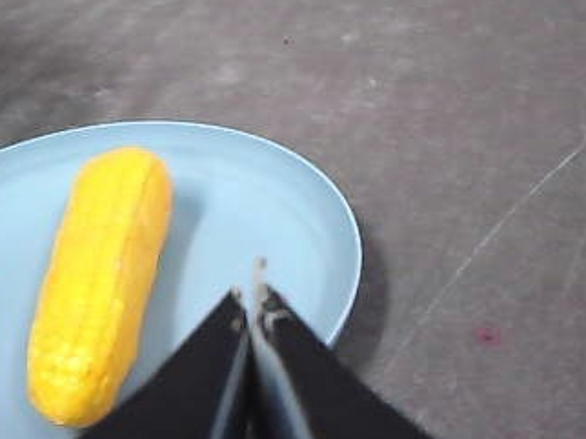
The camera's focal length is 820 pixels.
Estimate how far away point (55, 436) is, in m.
0.264
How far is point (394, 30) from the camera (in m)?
0.523
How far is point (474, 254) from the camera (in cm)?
33.1
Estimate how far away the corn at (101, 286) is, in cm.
28.7
